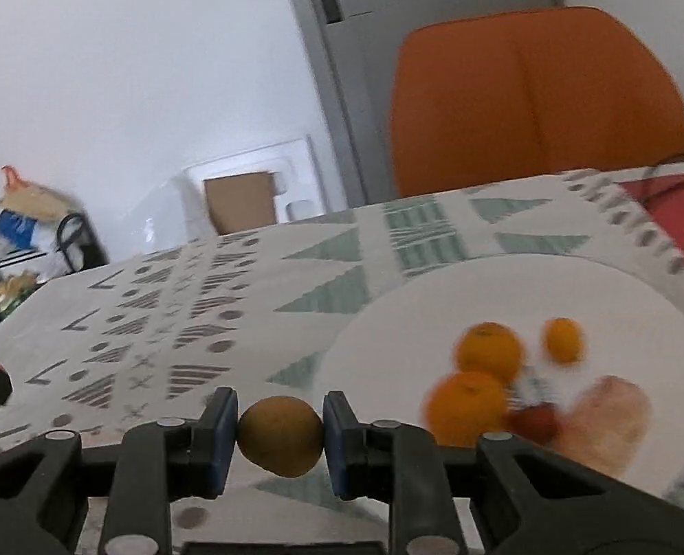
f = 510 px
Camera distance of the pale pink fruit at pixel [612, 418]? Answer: 21.4 cm
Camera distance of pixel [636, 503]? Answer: 6.2 cm
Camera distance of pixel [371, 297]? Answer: 38.5 cm
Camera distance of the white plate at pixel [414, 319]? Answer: 31.1 cm
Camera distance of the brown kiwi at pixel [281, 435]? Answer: 11.6 cm
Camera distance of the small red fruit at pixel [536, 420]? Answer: 22.1 cm
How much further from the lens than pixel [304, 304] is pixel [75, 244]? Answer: 138.7 cm
